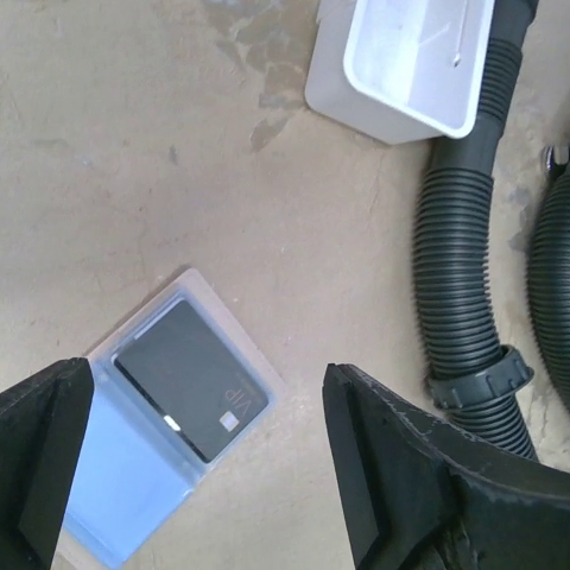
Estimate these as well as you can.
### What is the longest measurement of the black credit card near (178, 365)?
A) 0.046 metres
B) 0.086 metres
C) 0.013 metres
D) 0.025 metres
B)

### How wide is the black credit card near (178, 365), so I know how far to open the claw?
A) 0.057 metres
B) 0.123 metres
A)

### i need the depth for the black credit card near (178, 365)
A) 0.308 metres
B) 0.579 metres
A)

